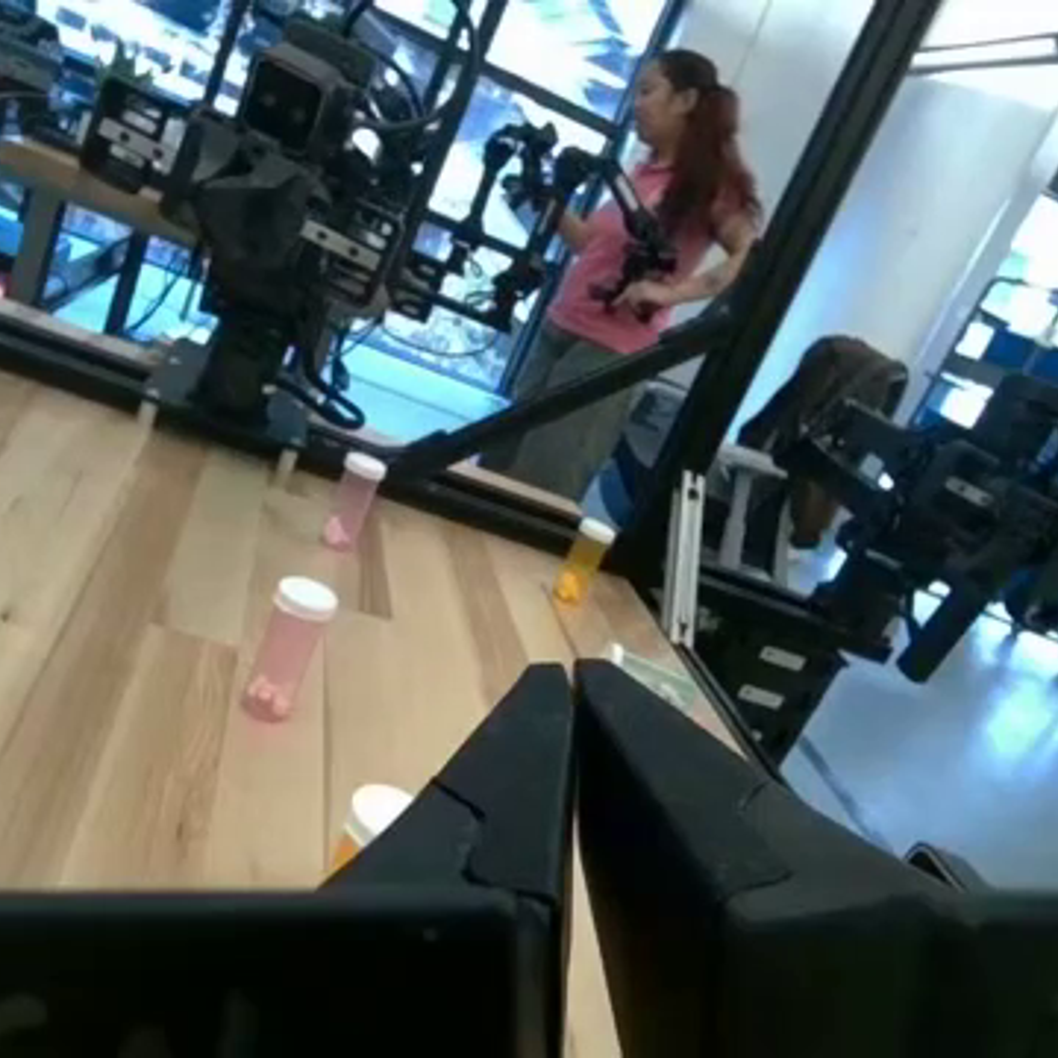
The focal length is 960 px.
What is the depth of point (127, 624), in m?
0.450
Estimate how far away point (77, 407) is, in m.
0.675
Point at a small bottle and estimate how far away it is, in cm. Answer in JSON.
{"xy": [304, 598], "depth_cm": 41.0}
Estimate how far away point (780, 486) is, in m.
2.407
